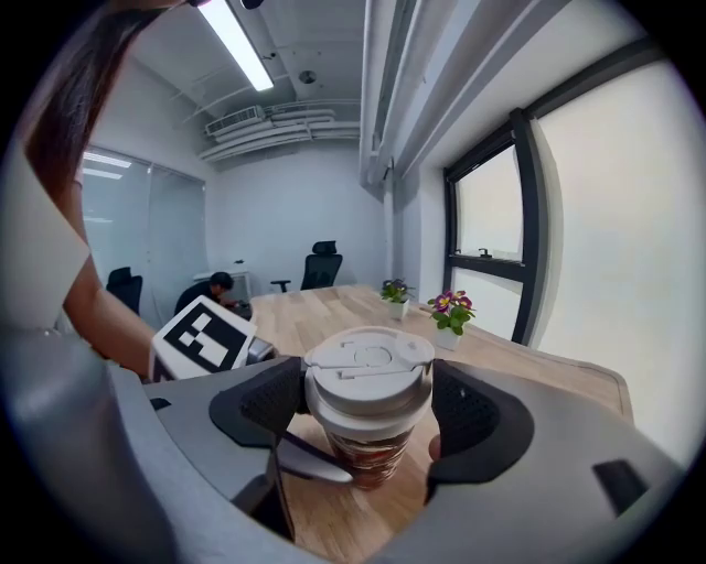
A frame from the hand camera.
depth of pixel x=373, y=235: 255.2 centimeters
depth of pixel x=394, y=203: 213.5 centimeters
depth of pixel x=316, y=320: 62.1 centimeters
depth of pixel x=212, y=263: 247.4 centimeters
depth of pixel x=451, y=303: 37.7 centimeters
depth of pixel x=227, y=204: 231.9 centimeters
